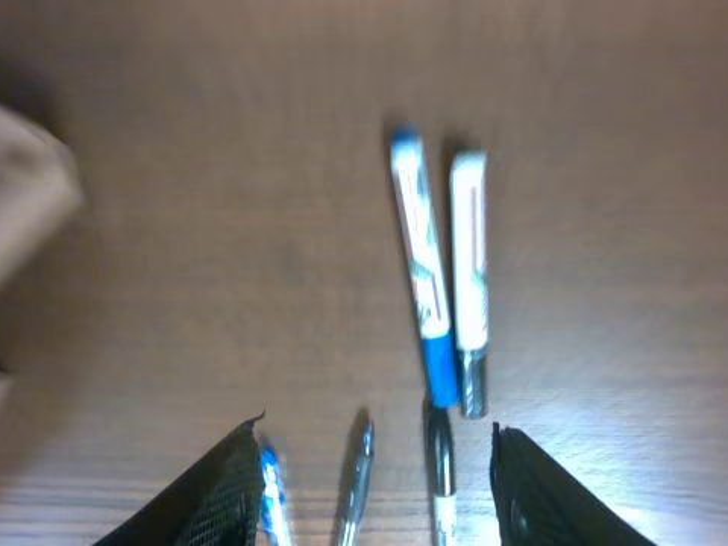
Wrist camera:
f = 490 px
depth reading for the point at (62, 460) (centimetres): 27.8
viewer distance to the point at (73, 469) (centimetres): 27.9
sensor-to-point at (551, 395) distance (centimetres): 27.1
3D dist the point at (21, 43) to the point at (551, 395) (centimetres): 33.4
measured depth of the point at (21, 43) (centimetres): 25.2
